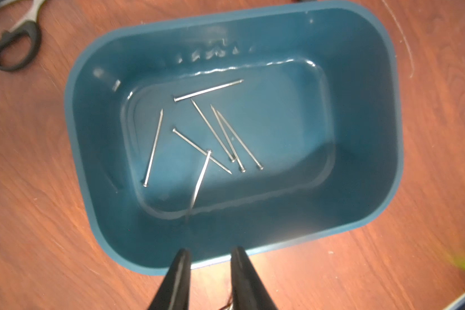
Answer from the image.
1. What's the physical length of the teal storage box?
Approx. 9.5 inches.
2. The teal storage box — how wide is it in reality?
Approx. 6.5 inches.
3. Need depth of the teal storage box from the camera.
Approx. 6.6 inches.
